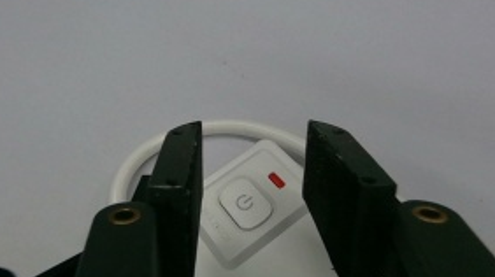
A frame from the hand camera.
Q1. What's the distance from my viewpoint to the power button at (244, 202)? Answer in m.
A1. About 0.128 m

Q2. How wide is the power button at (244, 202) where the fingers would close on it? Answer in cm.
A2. About 1.3 cm

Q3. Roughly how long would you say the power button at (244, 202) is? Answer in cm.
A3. About 1.8 cm

